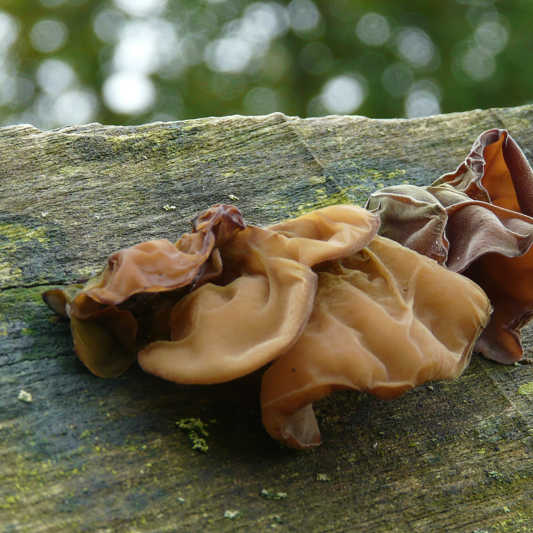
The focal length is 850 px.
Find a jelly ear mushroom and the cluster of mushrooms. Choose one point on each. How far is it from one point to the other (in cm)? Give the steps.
Jelly ear mushroom: at (256, 297), depth ~ 15.1 cm
Cluster of mushrooms: at (331, 292), depth ~ 15.7 cm
Offset across the image ~ 1.3 cm
Depth offset = 15.7 - 15.1 = 0.6 cm
Straight-line distance = sqrt(offset across the image**2 + depth offset**2) = sqrt(1.3**2 + 0.6**2) = 1.4 cm
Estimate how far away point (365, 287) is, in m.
0.160
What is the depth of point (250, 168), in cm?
21.5
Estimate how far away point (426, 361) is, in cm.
14.8
